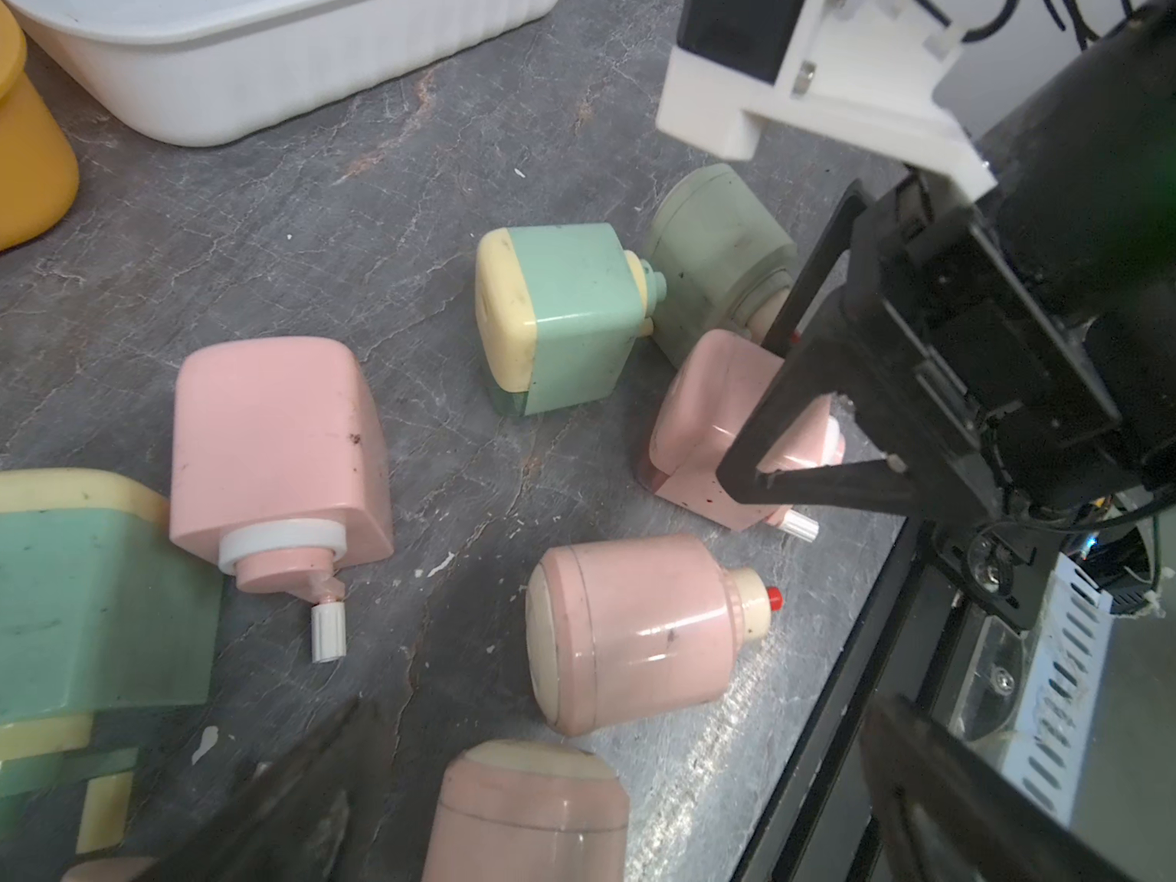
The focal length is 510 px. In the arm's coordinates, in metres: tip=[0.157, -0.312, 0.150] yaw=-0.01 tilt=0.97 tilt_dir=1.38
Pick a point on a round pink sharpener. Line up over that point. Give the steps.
Round pink sharpener: pixel (527, 814)
Spot straight below the gripper: (564, 717)
Gap right in the image ~ -0.010 m
Gap up in the image ~ -0.020 m
Image right, in the arm's axes = (cos(yaw), sin(yaw)) = (cos(-0.01), sin(-0.01)) = (1.000, -0.010)
Image up, in the arm's axes = (-sin(yaw), cos(yaw)) = (0.010, 1.000)
Move = gap right * image right + gap up * image up = -0.010 * (1.000, -0.010) + (-0.020) * (0.010, 1.000) = (-0.010, -0.020) m
New position = tip + move = (0.157, -0.312) + (-0.010, -0.020) = (0.147, -0.332) m
Length of the move = sqrt((-0.010)**2 + (-0.020)**2) = 0.022 m
Lined up before moving (within 0.02 m)? 0.022 >= 0.02, so no
